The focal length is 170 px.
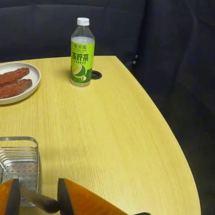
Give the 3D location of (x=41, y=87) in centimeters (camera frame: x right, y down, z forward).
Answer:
(-17.6, -6.5, 43.4)

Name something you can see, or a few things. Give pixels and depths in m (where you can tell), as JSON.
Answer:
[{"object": "dark grey spoon handle", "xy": [41, 202]}, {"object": "green-labelled bottle", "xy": [83, 54], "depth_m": 0.397}, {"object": "metal wire basket", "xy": [12, 161]}]

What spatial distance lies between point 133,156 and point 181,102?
0.59 m

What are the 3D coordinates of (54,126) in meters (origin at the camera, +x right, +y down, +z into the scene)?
(-0.110, 0.046, 0.341)

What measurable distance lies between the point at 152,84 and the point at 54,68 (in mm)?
575

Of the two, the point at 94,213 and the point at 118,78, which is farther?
the point at 118,78

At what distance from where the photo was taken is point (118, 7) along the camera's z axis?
668 mm

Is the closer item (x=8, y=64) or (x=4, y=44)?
(x=8, y=64)

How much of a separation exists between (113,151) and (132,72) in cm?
76.8

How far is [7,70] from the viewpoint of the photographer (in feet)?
1.49

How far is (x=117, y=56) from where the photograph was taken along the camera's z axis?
0.86 meters

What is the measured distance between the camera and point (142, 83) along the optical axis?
3.175 feet

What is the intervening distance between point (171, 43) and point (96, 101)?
56.9cm

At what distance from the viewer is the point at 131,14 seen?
726 millimetres

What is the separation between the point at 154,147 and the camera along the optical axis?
34.8 centimetres

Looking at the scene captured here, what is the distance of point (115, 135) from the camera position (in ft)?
1.17

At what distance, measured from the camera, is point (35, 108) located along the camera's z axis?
14.61 inches

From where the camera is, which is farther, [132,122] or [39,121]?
[132,122]
